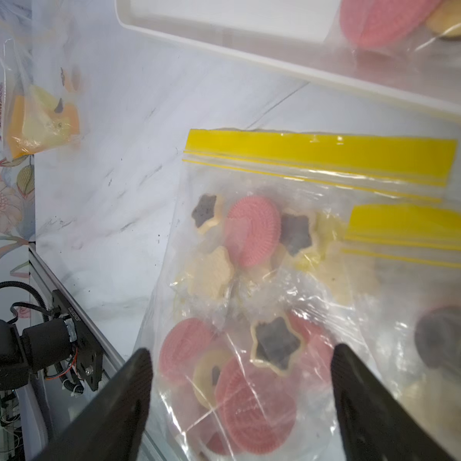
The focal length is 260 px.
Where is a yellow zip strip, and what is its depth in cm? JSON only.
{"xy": [244, 170], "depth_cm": 17.9}
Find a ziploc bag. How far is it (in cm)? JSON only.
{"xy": [250, 314], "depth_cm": 18.1}
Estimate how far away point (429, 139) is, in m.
0.112
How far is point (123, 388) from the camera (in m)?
0.077
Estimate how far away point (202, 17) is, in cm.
19.1
